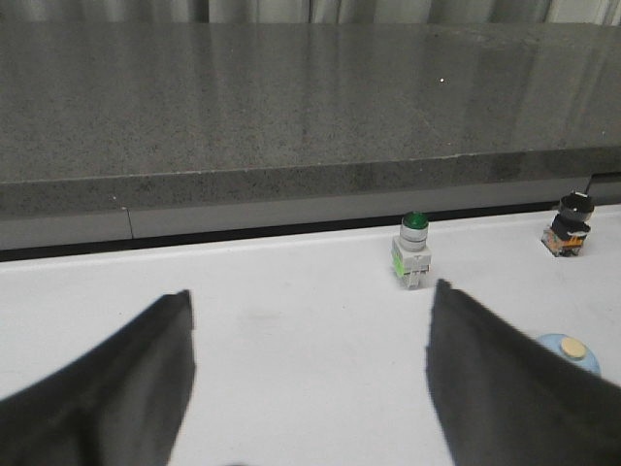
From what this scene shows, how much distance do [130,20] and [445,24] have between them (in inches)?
27.74

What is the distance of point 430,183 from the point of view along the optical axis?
56.4 centimetres

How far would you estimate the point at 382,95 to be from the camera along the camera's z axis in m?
0.71

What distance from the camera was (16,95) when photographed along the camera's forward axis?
2.113 feet

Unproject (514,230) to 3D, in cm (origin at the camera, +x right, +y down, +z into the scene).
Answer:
(25.3, 2.4, 59.5)

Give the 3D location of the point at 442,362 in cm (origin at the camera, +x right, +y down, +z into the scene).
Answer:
(2.9, 3.3, 10.4)

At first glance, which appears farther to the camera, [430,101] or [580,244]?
[430,101]

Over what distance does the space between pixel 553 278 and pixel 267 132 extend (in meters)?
0.37

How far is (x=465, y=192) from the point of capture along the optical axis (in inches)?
23.51

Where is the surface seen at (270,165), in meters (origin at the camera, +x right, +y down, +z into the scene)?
(-0.045, -0.050, 0.516)

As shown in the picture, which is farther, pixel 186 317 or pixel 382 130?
pixel 382 130

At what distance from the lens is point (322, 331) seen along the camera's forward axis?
0.45 metres

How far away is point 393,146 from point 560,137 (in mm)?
218

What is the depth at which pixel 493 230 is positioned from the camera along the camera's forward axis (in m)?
0.59

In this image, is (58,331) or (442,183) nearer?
(58,331)

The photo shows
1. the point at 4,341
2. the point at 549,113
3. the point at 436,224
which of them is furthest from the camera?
the point at 549,113

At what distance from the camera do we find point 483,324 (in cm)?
9.3

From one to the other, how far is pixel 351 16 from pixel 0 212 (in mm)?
850

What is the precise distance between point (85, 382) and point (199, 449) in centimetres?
32.2

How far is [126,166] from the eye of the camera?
500 millimetres

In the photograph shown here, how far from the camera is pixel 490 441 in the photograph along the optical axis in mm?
86

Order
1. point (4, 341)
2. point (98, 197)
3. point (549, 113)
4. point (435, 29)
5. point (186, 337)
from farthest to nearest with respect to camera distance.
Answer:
point (435, 29), point (549, 113), point (98, 197), point (4, 341), point (186, 337)

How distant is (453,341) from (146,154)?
482 millimetres
